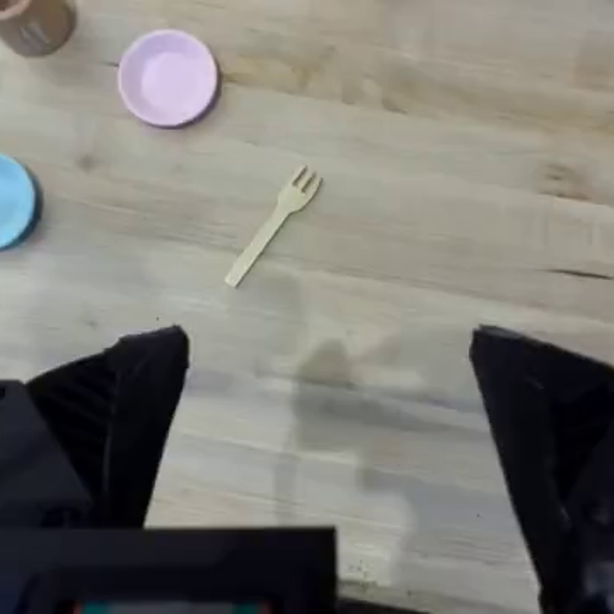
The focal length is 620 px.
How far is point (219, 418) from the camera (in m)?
0.484
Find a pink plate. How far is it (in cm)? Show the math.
Pixel: (169, 65)
Endpoints: (118, 78), (217, 78)
Span in the image = 217 - 118 = 99 px
Physical span ≈ 7.9 cm
Depth = focal length · physical span / span in the image = 620 · 7.9 / 99 = 49.5 cm
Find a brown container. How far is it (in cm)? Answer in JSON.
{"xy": [33, 24], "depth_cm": 47.2}
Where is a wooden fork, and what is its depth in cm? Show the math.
Pixel: (297, 193)
Endpoints: (226, 282), (313, 173)
Span in the image = √((313 - 226)² + (282 - 173)²) = 139 px
Physical span ≈ 11.0 cm
Depth = focal length · physical span / span in the image = 620 · 11.0 / 139 = 49.1 cm
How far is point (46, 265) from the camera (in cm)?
49.7
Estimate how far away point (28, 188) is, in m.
0.491
